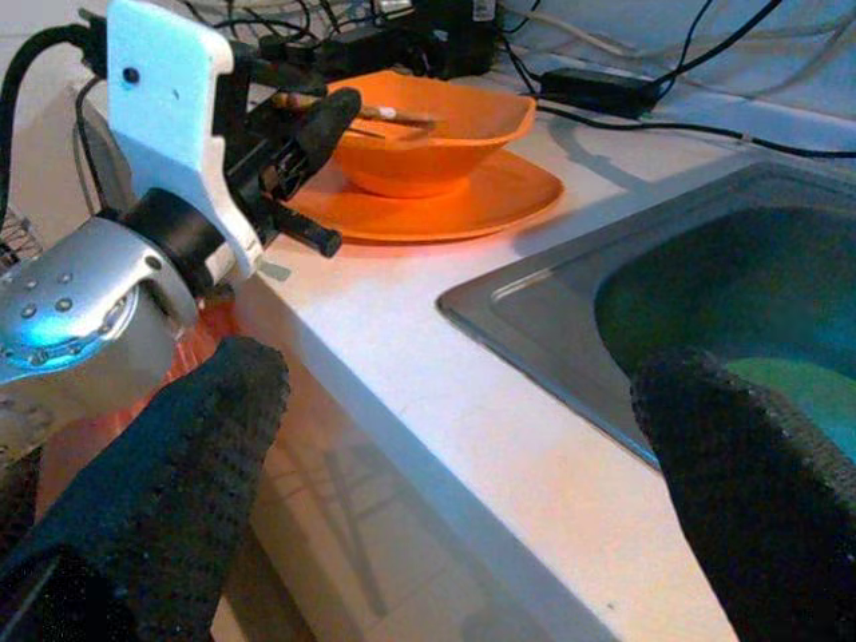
the power adapter located at column 598, row 92 measured length ... 5.3 in
